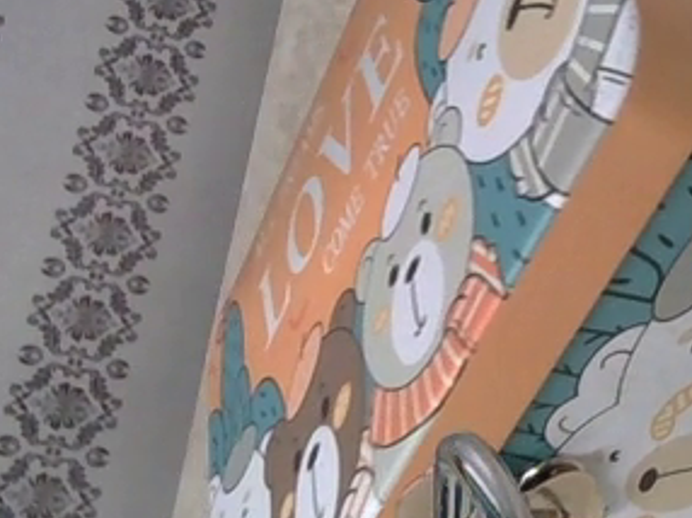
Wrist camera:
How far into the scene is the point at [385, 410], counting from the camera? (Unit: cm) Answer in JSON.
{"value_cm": 16.3}

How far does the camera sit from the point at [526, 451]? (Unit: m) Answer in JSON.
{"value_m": 0.158}

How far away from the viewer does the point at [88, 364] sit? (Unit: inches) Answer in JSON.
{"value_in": 27.3}

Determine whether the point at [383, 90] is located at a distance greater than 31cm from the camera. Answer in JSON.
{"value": false}

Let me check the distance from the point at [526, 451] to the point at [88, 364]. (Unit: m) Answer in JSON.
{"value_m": 0.573}

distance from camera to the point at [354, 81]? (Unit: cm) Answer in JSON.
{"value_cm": 22.5}

